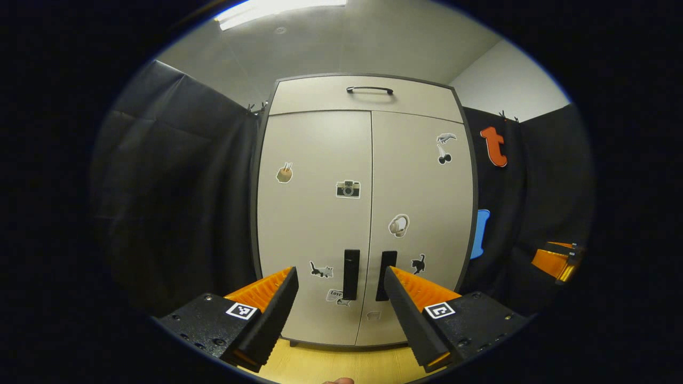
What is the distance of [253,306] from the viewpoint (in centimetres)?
7.1

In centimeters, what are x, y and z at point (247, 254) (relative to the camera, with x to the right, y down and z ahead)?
(-50.8, 35.8, 76.7)

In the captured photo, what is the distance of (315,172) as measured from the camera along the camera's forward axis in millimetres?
342

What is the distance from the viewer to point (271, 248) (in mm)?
354

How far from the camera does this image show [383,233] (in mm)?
325

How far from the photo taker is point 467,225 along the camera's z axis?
30.4cm

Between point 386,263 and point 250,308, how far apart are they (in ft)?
0.989

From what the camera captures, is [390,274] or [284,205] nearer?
[390,274]

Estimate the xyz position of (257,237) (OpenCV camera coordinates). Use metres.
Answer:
(-0.201, 0.114, 0.360)

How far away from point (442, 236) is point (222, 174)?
0.861 meters

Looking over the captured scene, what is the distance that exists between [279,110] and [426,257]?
1.720 ft

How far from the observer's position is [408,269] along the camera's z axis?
1.045 ft

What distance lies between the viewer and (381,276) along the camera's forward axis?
322 millimetres

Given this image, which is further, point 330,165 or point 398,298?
point 330,165

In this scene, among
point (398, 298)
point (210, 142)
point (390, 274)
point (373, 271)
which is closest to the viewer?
point (398, 298)

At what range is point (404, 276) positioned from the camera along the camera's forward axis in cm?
12.2

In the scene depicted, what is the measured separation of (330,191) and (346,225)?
0.083 metres

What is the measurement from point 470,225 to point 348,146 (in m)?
0.341

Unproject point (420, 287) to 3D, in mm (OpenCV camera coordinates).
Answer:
(58, 77, 99)

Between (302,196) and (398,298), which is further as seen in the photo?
(302,196)

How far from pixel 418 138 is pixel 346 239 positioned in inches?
11.23

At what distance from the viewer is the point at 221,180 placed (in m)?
0.638

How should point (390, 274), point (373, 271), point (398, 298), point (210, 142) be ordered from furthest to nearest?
1. point (210, 142)
2. point (373, 271)
3. point (390, 274)
4. point (398, 298)
